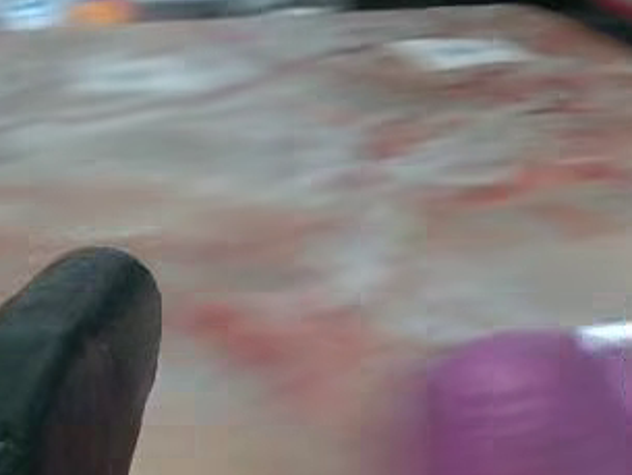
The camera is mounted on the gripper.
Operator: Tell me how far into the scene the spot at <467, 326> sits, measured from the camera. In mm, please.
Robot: Roughly 354 millimeters.
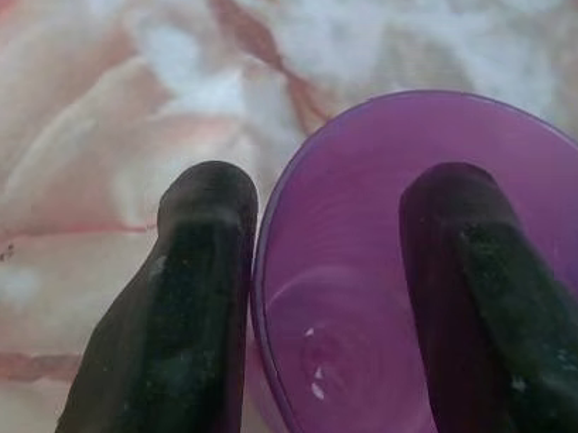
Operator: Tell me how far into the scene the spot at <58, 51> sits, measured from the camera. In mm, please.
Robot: Roughly 187 millimeters.
